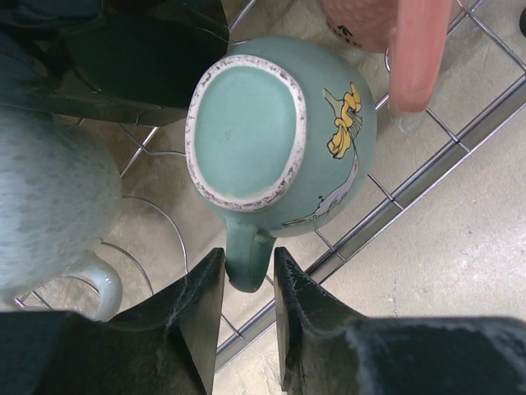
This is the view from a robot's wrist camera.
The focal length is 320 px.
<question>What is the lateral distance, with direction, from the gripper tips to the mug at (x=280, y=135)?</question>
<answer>Right: 1.2 centimeters.</answer>
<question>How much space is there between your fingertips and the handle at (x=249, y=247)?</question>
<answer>2.6 centimeters.</answer>
